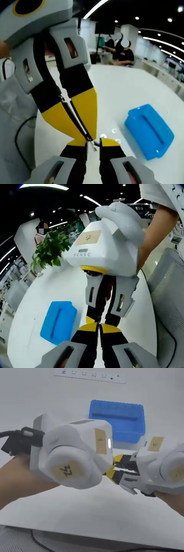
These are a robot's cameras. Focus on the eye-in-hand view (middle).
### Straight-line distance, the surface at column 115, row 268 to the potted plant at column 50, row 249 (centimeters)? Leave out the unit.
55.2

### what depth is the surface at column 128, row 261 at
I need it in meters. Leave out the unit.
0.062

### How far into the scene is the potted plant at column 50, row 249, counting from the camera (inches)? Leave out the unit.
19.0

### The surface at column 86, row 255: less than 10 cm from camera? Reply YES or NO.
YES.

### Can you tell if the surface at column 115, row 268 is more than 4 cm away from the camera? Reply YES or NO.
YES.

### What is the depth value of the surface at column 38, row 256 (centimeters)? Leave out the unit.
51.1

